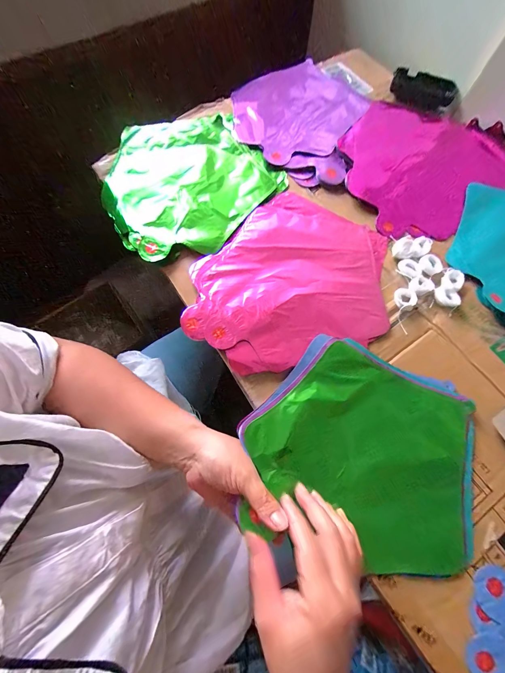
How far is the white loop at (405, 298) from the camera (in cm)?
34.3
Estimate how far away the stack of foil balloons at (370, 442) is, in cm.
28.8
